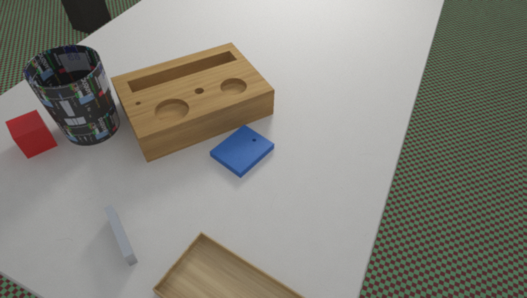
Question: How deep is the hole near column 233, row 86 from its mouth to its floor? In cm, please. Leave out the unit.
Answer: 1.1

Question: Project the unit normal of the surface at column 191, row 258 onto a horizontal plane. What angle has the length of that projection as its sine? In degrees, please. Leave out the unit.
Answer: 0

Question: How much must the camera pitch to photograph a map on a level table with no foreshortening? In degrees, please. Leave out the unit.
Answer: 41

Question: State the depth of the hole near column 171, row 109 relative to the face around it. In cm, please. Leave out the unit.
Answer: 1.0

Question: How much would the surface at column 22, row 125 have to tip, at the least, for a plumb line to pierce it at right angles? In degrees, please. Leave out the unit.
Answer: 0

